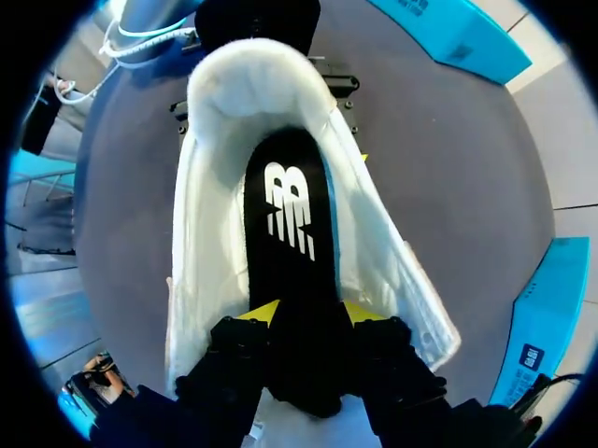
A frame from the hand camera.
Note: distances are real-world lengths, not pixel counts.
dist the point at 311,115 to the point at 422,247: 15.2 centimetres
farthest of the point at 238,141 and the point at 249,154: the point at 249,154
the point at 238,141 to the point at 407,136 dist: 16.1 centimetres
depth reading for the point at 311,115: 6.9 centimetres
the point at 407,136 distance to camera: 16.4 centimetres
